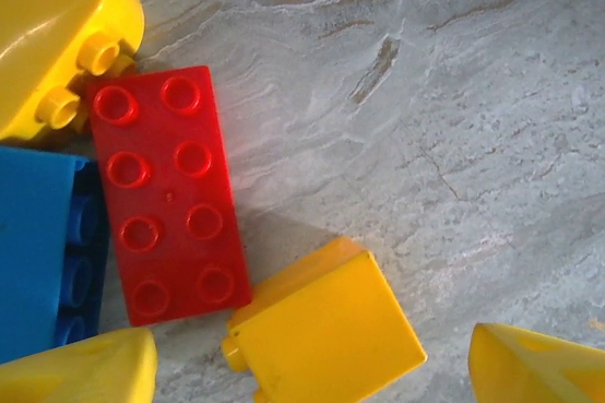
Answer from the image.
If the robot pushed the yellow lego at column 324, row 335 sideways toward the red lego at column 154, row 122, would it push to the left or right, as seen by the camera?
left
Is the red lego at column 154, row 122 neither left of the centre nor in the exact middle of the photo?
no
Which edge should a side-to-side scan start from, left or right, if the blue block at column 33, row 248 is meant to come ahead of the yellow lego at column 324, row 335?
left
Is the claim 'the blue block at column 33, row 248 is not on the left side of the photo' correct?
no
